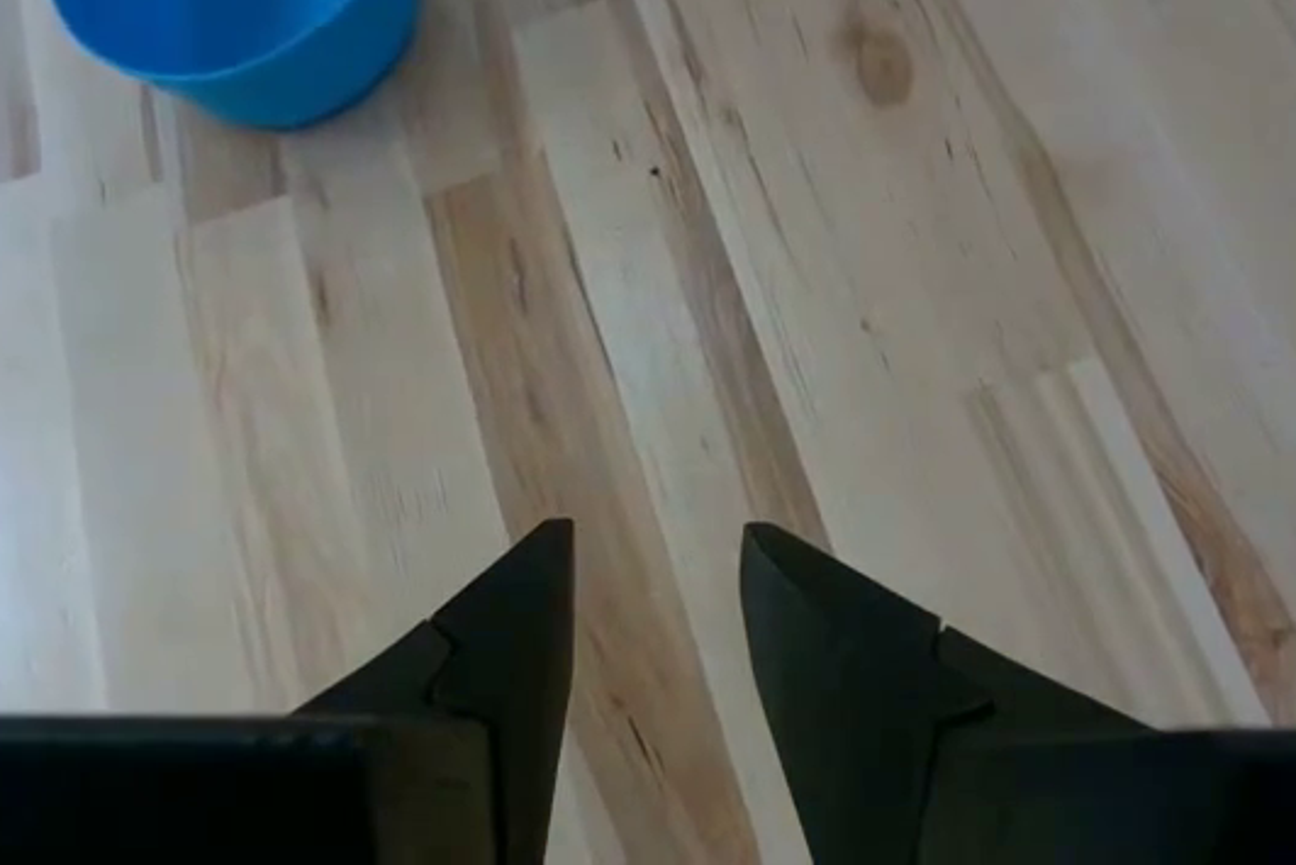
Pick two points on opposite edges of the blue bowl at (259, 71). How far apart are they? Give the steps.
Actual size ≈ 9.0 cm
Opposite edges: (98, 58), (398, 58)
Size in the image = 398 - 98 = 300 px
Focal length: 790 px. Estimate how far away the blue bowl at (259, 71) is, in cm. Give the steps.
Depth = focal length * actual size / size in the image = 790 * 9.0 / 300 = 23.7 cm
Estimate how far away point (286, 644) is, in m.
0.24
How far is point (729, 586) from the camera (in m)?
0.23
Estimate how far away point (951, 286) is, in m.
0.23
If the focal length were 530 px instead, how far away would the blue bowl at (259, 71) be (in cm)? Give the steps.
Depth = focal length * actual size / size in the image = 530 * 9.0 / 300 = 15.9 cm
